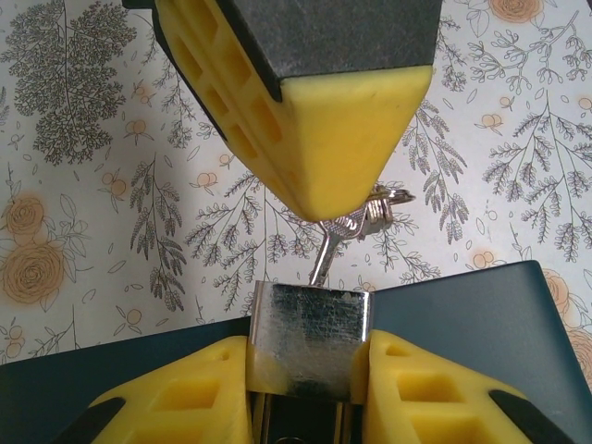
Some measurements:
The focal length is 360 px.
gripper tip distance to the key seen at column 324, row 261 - 2.5 cm
